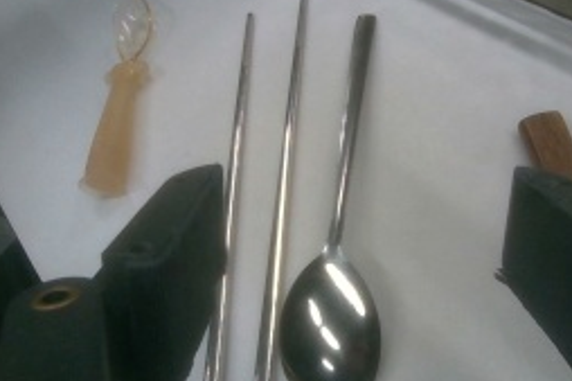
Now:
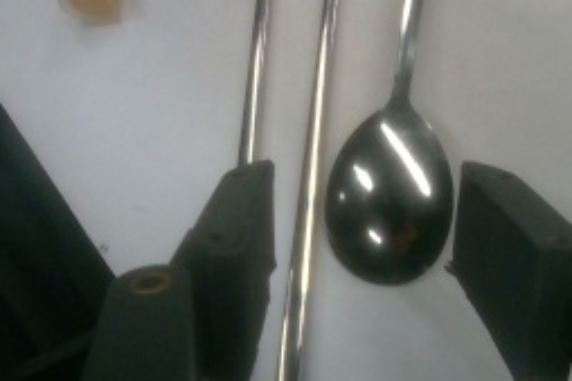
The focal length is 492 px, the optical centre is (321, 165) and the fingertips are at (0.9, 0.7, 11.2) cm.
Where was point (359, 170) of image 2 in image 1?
[308, 306]
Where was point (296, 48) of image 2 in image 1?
[260, 206]
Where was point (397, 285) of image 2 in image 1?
out of view
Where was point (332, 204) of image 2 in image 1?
[286, 339]
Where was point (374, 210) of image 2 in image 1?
[323, 340]
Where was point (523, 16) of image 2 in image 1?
[440, 161]
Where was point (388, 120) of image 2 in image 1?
[331, 259]
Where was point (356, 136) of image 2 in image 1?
[305, 275]
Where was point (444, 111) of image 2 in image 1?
[378, 250]
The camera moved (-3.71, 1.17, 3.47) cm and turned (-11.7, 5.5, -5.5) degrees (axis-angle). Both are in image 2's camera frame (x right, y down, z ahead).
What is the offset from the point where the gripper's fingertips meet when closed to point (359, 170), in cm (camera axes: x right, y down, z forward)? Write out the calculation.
In image 1: (308, 306)
Lens distortion: small
Corrected for the turn = (308, 306) rotated by (11.7, -5.5, 5.5) degrees = (253, 199)
Disparity in x = 253 - 359 = -106 px
Pixels from centre = 253 - 321 = -68 px
Depth = (focal length * move right - pixels from centre * move ahead) / disparity = (492 * (-3.71) - (-68) * 3.47) / (-106) = (-1825.32 - (-235.96)) / (-106) = -1589.36 / (-106) = 15.0 cm
Right of the camera = (x - centre x) * depth / focal length = (359 - 321) * 15.0 / 492 = 1.2 cm
Down from the camera = (y - centre y) * depth / focal length = (170 - 165) * 15.0 / 492 = 0.2 cm
Offset = (right, down, depth) - fingertips = (1.2, 0.2, 15.0) - (0.9, 0.7, 11.2) = (0.3, -0.5, 3.8) cm
Between the fingers? no
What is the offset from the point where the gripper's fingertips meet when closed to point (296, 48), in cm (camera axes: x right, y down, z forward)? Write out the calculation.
In image 1: (260, 206)
Lens distortion: small
Corrected for the turn = (260, 206) rotated by (11.7, -5.5, 5.5) degrees = (212, 97)
Disparity in x = 212 - 296 = -84 px
Pixels from centre = 212 - 321 = -109 px
Depth = (focal length * move right - pixels from centre * move ahead) / disparity = (492 * (-3.71) - (-109) * 3.47) / (-84) = (-1825.32 - (-378.23)) / (-84) = -1447.09 / (-84) = 17.2 cm
Right of the camera = (x - centre x) * depth / focal length = (296 - 321) * 17.2 / 492 = -0.9 cm
Down from the camera = (y - centre y) * depth / focal length = (48 - 165) * 17.2 / 492 = -4.1 cm
Offset = (right, down, depth) - fingertips = (-0.9, -4.1, 17.2) - (0.9, 0.7, 11.2) = (-1.8, -4.8, 6.0) cm
Between the fingers? no
